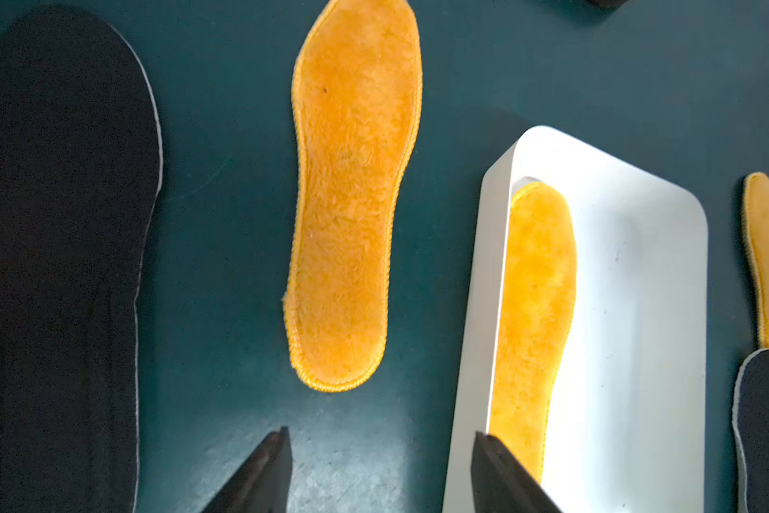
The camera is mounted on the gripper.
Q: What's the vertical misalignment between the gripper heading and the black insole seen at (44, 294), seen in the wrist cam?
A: up by 0.8 inches
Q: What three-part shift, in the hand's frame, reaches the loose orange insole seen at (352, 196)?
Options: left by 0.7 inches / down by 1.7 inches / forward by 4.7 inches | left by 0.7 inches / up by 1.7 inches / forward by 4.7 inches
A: left by 0.7 inches / up by 1.7 inches / forward by 4.7 inches
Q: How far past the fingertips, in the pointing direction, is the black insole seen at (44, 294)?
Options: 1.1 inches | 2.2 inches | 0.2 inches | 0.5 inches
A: 2.2 inches
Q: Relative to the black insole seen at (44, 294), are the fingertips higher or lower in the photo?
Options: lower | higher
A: lower
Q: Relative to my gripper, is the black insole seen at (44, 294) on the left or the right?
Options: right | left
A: left
